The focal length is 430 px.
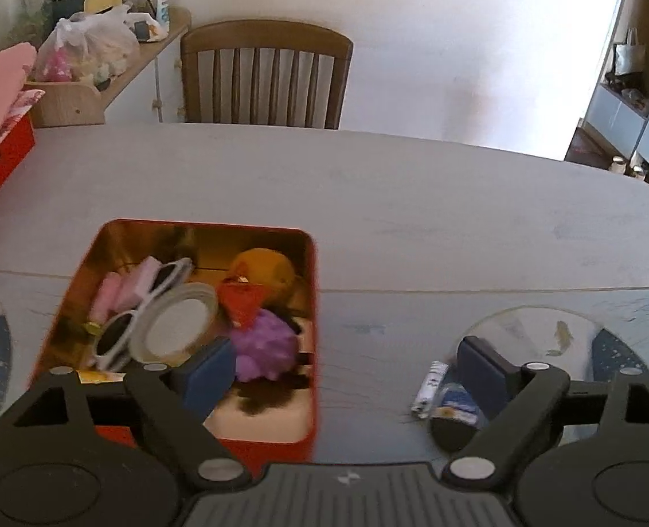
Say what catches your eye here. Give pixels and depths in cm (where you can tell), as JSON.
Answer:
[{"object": "round lid", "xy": [180, 326], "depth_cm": 29.2}, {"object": "purple spiky toy", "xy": [266, 343], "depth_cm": 28.0}, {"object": "cluttered shelf", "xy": [88, 25], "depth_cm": 58.1}, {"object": "wooden chair", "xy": [268, 34], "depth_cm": 100.9}, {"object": "open red tin", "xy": [312, 317]}, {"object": "orange ball", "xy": [263, 269], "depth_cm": 31.8}]

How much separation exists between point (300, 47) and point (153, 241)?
2.860 feet

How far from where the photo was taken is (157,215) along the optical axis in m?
0.444

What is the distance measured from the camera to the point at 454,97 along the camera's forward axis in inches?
47.96

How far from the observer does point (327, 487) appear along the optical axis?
0.056 m

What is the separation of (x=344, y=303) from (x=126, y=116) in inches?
23.09

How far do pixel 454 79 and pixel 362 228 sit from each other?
956 millimetres

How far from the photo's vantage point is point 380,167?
54.8cm

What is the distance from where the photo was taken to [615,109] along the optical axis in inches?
92.13

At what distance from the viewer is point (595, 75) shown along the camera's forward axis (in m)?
1.147

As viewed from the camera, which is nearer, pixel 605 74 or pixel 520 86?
pixel 520 86

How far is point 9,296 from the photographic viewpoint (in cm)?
33.8

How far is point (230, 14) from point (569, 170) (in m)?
0.950

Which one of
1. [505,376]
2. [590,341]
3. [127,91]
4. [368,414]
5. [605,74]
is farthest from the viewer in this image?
[605,74]

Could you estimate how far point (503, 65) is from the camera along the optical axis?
1.143 m

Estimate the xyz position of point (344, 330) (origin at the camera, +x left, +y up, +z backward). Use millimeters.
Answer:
(-16, -56, -358)

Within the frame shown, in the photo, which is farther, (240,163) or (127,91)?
(127,91)

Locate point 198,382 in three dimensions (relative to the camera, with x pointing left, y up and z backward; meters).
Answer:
(0.035, -0.034, -0.114)
